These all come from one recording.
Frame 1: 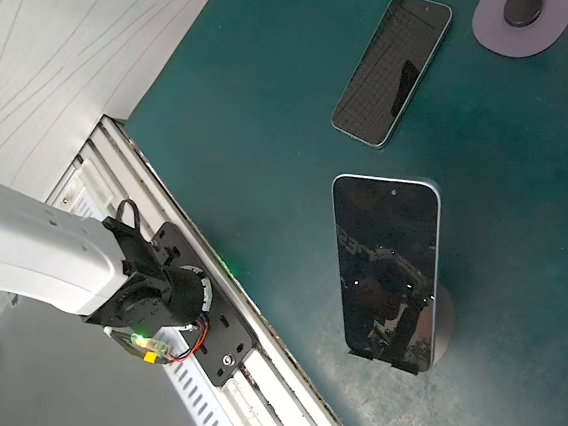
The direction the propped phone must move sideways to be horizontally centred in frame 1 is left.
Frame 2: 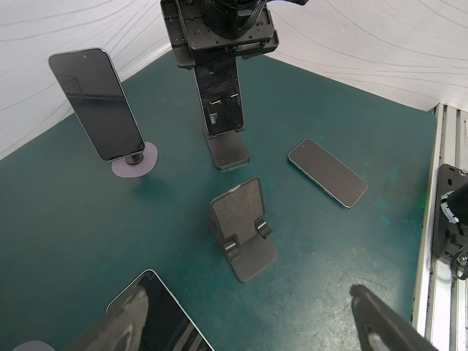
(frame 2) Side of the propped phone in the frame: left.
